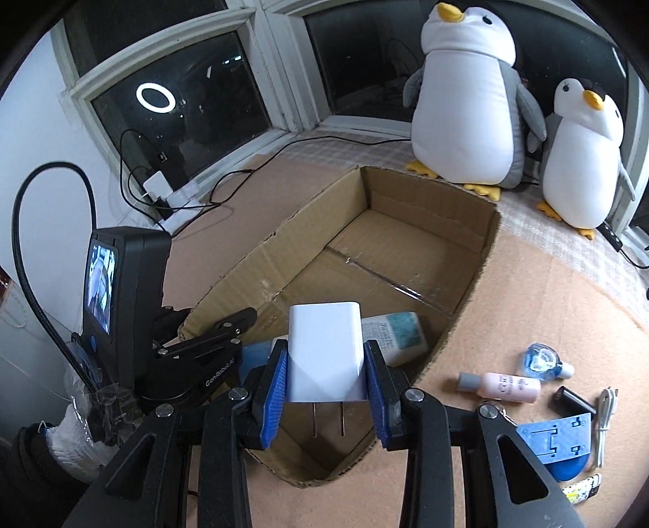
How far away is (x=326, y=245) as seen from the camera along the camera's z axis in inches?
11.05

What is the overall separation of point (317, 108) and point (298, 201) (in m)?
0.345

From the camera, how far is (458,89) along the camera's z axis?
20.5 centimetres

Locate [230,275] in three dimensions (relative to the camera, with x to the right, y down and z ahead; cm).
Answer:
(-8.3, -0.6, 20.7)

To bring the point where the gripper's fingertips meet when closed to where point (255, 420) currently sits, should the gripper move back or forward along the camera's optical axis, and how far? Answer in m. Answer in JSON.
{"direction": "back", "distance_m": 0.062}

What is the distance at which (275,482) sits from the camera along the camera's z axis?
152 millimetres

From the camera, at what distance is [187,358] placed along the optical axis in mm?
140

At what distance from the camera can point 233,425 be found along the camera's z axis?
0.199 ft

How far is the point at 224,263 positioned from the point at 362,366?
268 mm

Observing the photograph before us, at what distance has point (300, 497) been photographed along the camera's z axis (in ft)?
0.463

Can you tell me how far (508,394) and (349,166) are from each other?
1.292 feet

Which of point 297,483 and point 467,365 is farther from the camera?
point 467,365

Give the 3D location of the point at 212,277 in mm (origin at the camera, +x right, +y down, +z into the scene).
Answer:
(-150, -7, 308)

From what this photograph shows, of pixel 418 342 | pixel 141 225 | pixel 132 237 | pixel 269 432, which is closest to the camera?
pixel 269 432

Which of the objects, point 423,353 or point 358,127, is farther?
point 358,127

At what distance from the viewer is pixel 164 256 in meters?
0.105

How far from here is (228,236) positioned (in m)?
0.352

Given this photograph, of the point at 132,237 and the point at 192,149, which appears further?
the point at 192,149

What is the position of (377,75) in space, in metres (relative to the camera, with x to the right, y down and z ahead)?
(0.106, -0.426, 0.377)

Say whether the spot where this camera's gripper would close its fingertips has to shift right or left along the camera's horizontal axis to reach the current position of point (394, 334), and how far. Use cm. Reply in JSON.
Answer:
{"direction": "right", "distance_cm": 5.0}

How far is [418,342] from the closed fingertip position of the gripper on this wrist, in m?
0.080

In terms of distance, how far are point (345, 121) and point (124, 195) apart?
507 millimetres

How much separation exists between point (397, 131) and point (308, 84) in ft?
0.822

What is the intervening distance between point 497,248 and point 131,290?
12.52 inches

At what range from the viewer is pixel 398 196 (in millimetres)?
262

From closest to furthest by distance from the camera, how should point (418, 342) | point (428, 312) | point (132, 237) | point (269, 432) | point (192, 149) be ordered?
point (269, 432) → point (132, 237) → point (418, 342) → point (428, 312) → point (192, 149)

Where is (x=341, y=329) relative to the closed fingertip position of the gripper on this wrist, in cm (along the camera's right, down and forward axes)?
(0.6, -1.5, -1.7)
